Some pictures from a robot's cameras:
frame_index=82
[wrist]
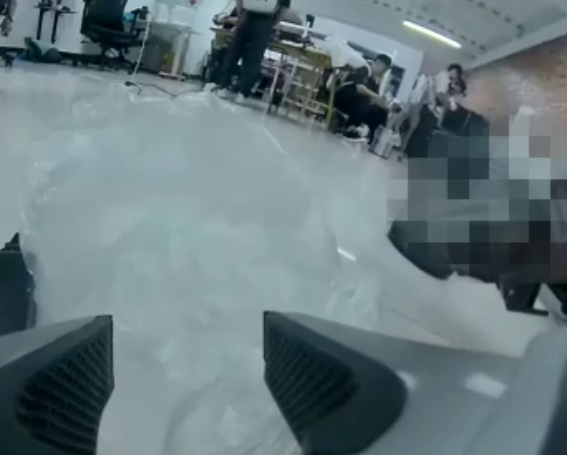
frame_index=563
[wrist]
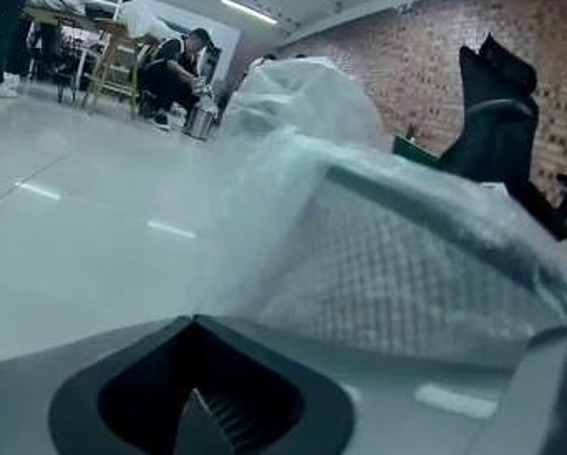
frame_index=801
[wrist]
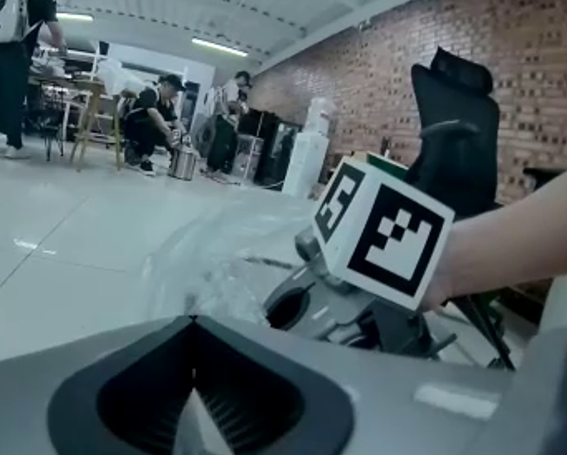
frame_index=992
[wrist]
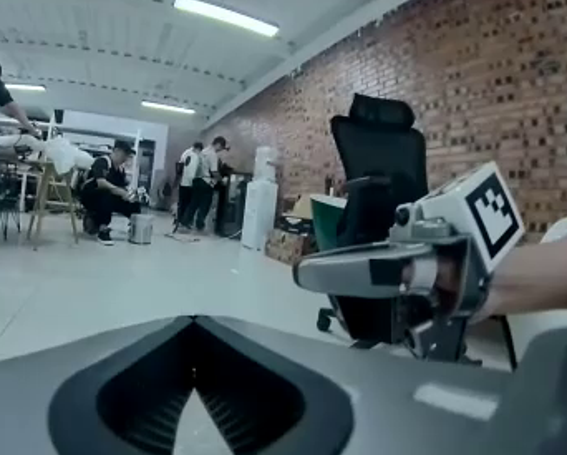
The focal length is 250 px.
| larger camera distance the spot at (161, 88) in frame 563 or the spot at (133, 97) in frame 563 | spot at (161, 88) in frame 563 |
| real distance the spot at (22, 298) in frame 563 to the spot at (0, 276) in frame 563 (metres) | 0.05 |
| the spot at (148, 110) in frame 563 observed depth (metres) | 2.14 |
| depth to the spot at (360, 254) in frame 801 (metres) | 0.15 |
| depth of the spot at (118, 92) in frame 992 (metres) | 4.15 |
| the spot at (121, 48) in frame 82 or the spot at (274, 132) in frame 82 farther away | spot at (121, 48) in frame 82 |
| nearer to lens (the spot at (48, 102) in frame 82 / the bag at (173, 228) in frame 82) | bag at (173, 228) in frame 82 |
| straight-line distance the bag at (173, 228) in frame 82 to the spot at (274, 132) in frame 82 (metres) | 1.25 |
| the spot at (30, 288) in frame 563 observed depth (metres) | 0.21 |
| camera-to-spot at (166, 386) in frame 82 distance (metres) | 0.17 |
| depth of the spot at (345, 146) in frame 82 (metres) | 2.23 |
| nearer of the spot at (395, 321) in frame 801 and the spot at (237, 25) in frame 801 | spot at (395, 321) in frame 801 |
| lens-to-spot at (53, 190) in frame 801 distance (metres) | 0.91 |
